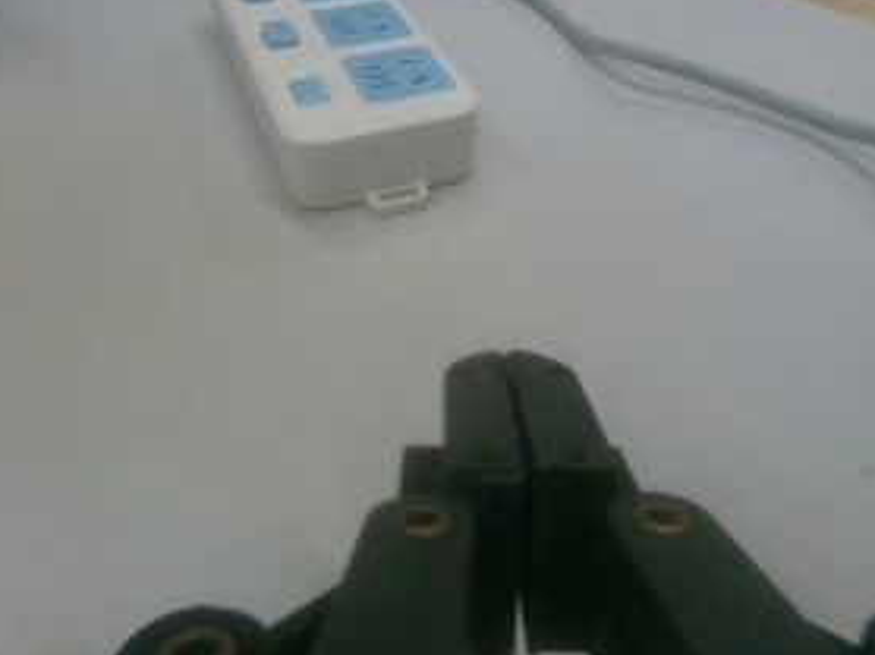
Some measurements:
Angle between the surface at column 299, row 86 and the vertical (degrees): 86 degrees
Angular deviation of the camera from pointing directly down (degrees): 42 degrees
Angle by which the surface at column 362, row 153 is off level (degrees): 86 degrees
